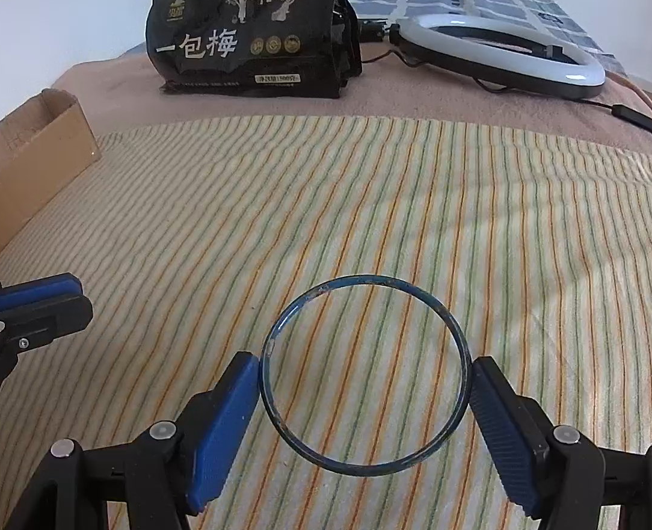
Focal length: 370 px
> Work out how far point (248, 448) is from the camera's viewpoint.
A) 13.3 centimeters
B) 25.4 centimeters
A
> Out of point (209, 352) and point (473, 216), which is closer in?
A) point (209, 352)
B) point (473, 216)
A
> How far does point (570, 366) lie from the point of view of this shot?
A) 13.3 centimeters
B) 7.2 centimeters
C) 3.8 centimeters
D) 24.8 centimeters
A
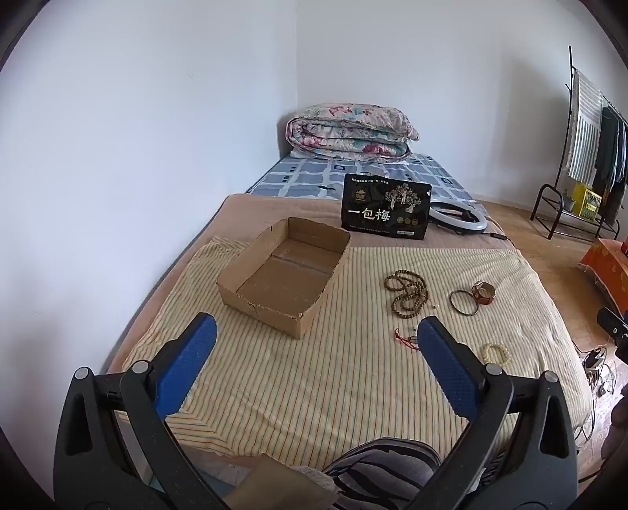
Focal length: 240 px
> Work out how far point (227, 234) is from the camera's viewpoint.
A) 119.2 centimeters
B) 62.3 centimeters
B
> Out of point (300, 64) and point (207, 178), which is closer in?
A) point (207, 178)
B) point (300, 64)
A
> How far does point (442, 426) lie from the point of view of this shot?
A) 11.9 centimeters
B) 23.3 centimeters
B
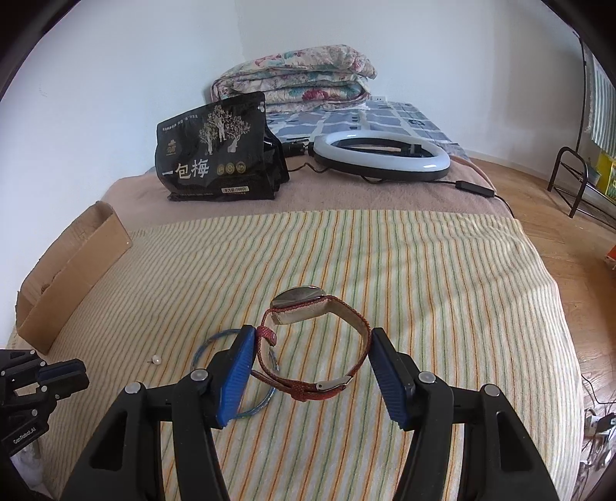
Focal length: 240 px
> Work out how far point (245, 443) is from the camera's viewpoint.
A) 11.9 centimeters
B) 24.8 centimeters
A
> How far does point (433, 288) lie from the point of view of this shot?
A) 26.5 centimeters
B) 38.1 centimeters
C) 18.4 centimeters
C
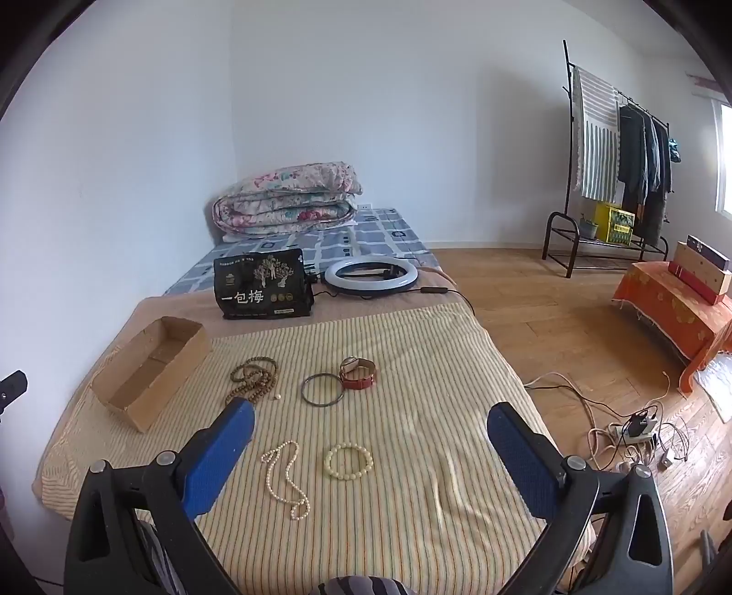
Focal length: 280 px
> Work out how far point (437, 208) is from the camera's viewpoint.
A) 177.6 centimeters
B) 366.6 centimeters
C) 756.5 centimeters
A
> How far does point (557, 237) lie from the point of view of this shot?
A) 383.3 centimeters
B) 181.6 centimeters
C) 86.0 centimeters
B
